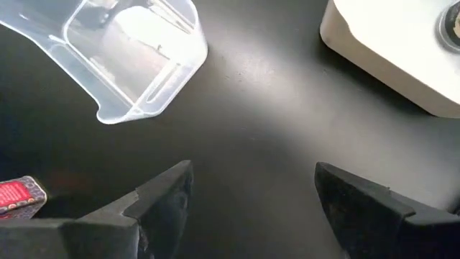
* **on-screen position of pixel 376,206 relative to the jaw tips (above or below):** below
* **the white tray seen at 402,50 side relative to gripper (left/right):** right
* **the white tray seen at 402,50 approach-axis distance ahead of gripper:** 7 in
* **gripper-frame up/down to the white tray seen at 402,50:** 2 in up
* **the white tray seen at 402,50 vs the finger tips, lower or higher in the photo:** higher
